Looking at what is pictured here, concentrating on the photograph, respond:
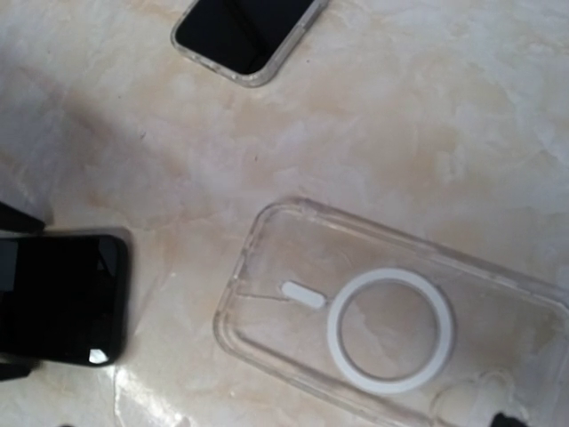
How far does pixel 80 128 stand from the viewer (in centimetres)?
27.3

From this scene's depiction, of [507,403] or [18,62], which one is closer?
[507,403]

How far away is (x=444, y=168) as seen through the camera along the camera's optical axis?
0.205 m

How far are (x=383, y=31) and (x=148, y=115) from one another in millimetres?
143

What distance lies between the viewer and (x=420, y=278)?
19.6cm

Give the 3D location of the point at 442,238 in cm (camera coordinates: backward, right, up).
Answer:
(-19.8, 7.3, -1.1)

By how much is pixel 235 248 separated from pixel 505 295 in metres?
0.128

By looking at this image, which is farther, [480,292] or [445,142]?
[445,142]

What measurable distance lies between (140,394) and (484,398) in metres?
0.166

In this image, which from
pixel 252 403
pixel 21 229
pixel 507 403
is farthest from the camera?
pixel 21 229

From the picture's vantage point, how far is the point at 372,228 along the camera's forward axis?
20.8 cm

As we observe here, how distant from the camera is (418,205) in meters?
0.204

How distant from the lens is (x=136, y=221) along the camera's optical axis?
0.802 ft

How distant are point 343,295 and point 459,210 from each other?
66 mm

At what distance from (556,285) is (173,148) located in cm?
20.5

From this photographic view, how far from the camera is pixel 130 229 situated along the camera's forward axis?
24.4cm

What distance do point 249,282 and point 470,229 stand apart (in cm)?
10.7

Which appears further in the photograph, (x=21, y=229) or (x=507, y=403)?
(x=21, y=229)

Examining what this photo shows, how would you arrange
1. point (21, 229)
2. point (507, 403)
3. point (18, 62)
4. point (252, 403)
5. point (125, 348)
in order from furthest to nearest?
point (18, 62) > point (21, 229) > point (125, 348) > point (252, 403) > point (507, 403)

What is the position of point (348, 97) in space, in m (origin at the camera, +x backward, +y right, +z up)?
(-0.227, 0.035, 0.059)

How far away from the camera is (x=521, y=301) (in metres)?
0.182

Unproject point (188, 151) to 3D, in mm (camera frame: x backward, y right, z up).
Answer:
(-245, -50, 34)

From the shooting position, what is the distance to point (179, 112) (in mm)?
254
